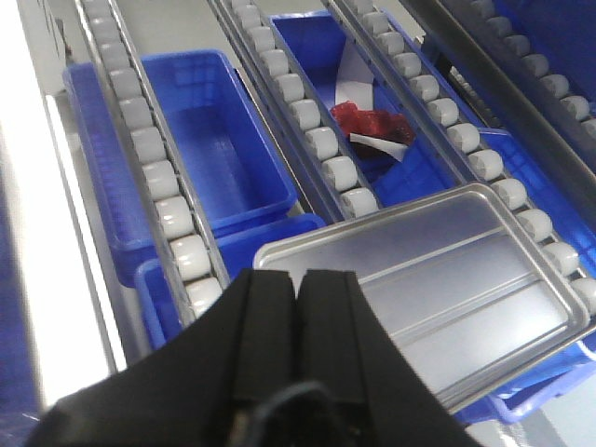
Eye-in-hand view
1. Tell me how wide the white block near column 189, row 249 is. Use inches. Return JSON.
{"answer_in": 0.9}
2. How much is the distance from the grey tray near column 467, row 295 to the blue bin near column 238, row 176 (inches)? Return JSON.
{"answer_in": 26.1}
